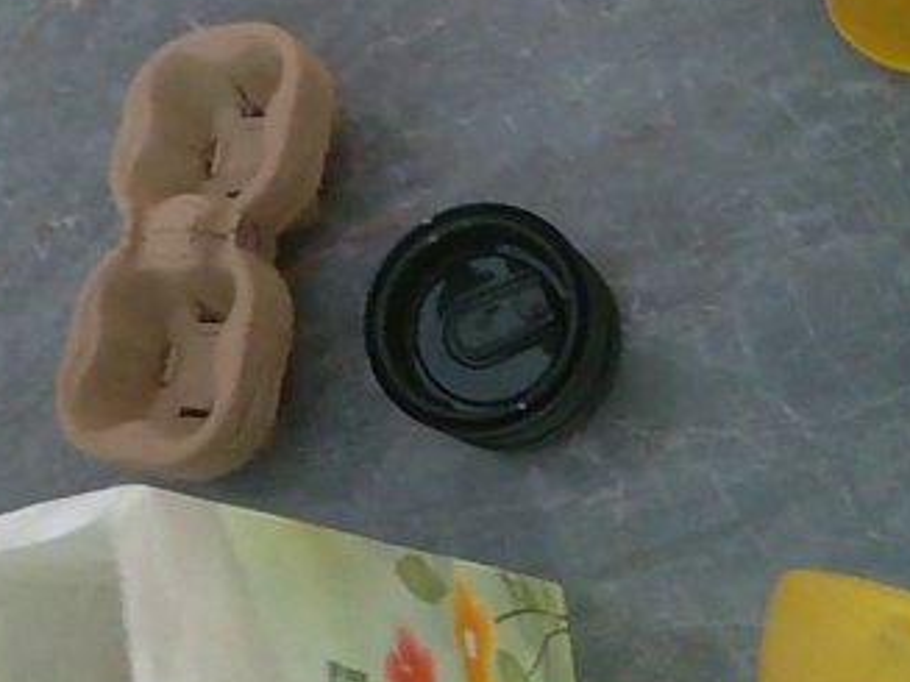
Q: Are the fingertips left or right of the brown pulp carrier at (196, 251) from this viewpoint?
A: right
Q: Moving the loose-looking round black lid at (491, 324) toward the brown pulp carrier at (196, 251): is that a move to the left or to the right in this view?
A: left
